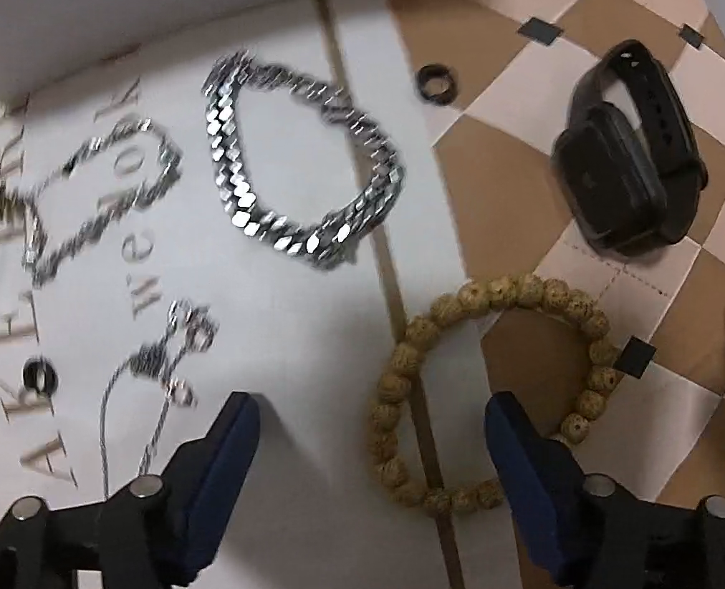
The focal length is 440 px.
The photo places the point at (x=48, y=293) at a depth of 12.6 centimetres.
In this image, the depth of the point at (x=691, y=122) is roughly 12.9 centimetres.
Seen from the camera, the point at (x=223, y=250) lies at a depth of 12.7 centimetres.
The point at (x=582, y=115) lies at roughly 10.8 centimetres from the camera.
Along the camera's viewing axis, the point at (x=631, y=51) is 11.7 centimetres out.
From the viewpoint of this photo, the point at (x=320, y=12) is 13.0 centimetres away.
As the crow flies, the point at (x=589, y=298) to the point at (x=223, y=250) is 11.2 centimetres.
